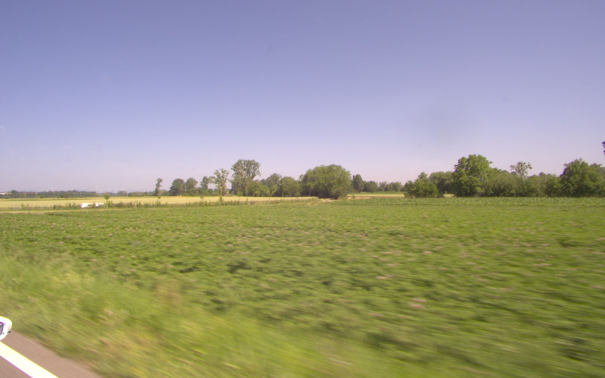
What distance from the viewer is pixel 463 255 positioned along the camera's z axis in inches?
363

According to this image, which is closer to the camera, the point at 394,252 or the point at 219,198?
the point at 394,252

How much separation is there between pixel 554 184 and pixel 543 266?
79.6 m

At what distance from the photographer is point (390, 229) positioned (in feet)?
53.7

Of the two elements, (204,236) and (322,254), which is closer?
(322,254)

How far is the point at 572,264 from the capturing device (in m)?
8.07

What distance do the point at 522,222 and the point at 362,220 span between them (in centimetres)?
995

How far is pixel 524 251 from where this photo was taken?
10.0 meters

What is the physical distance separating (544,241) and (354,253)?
28.7 ft

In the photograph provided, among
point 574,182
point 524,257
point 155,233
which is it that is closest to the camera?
point 524,257

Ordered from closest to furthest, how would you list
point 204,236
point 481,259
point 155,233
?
point 481,259
point 204,236
point 155,233

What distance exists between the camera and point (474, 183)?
75.3 m

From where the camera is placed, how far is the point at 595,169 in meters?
70.2

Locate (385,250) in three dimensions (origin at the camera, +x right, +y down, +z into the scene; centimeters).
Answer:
(255, 183, 1000)

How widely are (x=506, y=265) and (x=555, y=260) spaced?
4.84 feet

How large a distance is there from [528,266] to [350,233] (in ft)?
25.7

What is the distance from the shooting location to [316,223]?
19490mm

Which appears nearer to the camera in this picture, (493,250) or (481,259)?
(481,259)

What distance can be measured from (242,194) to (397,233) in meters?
65.3

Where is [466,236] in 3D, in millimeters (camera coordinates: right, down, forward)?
(7034, 1979, 13963)

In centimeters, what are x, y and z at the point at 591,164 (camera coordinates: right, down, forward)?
(6196, -505, 7035)

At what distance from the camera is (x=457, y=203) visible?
5335 centimetres

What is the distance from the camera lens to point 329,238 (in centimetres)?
1232
